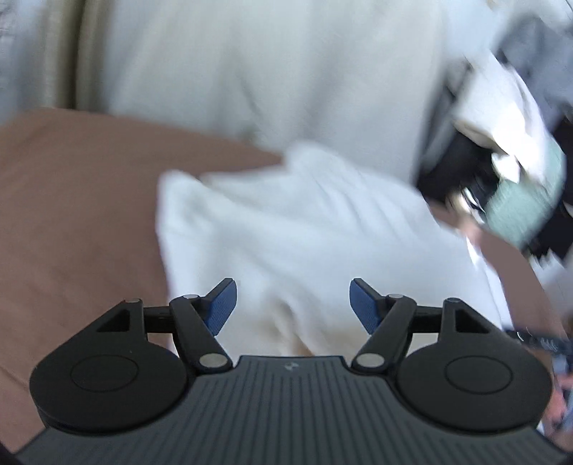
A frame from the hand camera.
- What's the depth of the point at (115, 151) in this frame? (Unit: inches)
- 10.0 inches
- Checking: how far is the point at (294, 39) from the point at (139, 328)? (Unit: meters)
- 0.611 meters
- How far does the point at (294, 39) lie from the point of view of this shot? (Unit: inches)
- 18.9 inches
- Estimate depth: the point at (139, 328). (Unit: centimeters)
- 7.3 centimeters
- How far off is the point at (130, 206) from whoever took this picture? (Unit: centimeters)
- 20.7 centimeters
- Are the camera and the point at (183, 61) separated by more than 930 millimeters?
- nope
